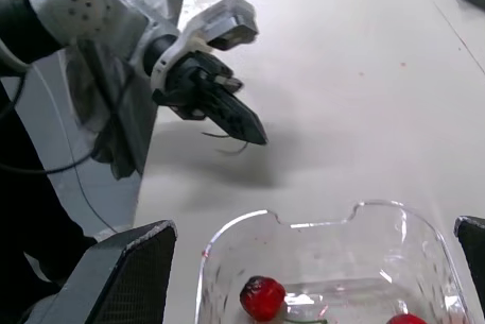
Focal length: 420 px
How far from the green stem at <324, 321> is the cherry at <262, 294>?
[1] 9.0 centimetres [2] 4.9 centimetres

2

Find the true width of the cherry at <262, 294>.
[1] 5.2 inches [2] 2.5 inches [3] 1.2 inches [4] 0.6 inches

3

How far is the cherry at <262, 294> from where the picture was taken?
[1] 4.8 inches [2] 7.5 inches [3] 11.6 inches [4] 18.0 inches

3

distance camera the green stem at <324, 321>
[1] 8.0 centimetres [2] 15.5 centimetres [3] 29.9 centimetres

3

